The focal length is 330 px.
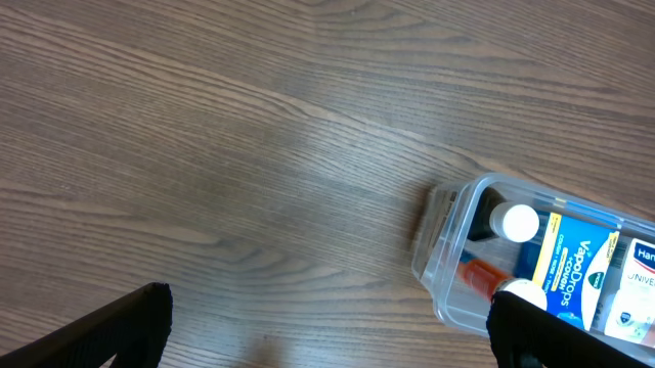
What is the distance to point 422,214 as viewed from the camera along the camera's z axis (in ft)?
1.199

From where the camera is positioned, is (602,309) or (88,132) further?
(602,309)

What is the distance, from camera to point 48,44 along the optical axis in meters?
0.318

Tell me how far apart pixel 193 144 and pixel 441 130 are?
0.859ft

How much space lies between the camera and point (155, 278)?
34.1 centimetres

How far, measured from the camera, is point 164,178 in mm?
336

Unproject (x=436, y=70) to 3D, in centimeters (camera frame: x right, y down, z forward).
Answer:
(11.5, -12.5, 35.8)

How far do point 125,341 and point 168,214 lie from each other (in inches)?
11.38

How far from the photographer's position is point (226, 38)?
0.334m

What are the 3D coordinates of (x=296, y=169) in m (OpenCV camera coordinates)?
(-0.035, -0.017, 0.349)

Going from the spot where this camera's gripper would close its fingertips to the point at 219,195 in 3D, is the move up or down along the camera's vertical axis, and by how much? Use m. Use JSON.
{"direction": "up", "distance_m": 0.023}

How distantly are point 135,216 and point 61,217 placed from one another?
0.232 ft

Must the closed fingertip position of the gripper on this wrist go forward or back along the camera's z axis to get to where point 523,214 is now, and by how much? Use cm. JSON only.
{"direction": "forward", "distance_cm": 15.7}

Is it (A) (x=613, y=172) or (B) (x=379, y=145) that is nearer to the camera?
(B) (x=379, y=145)

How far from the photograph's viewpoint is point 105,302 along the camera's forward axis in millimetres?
337

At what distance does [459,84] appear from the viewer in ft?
1.184

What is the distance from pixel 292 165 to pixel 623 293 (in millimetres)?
371

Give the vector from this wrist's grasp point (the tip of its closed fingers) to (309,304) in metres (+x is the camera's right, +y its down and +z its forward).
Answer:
(-0.021, 0.095, 0.263)

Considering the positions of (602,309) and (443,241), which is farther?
(602,309)

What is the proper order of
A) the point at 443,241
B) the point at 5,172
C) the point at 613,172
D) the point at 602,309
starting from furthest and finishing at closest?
the point at 613,172
the point at 602,309
the point at 5,172
the point at 443,241

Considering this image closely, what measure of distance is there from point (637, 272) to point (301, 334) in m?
0.358

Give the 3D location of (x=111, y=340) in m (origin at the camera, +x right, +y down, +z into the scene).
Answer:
(-0.046, 0.033, 0.070)

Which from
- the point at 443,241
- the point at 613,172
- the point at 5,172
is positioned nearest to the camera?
the point at 443,241

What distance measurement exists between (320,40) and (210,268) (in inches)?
10.37

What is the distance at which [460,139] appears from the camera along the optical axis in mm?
365

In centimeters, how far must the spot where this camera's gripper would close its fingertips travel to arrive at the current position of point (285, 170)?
26.1

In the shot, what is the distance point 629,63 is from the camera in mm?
380
